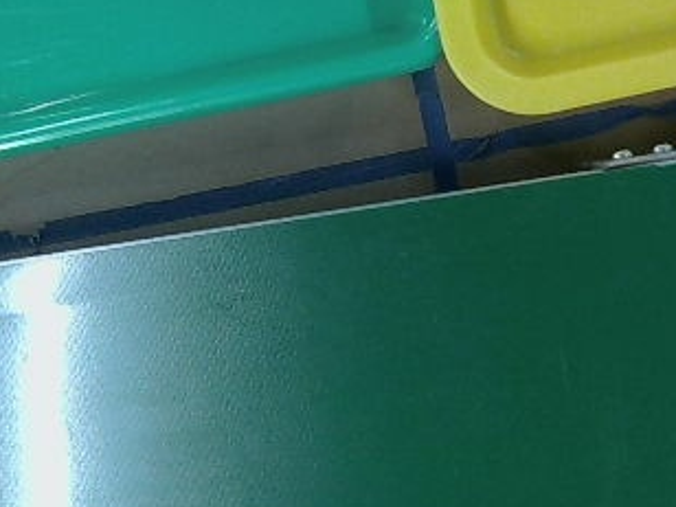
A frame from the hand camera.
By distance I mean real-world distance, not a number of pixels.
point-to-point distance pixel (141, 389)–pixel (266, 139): 0.123 metres
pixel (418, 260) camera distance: 0.374 metres
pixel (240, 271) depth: 0.381 metres
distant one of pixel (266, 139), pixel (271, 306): pixel (266, 139)
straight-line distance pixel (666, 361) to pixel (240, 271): 0.161 metres
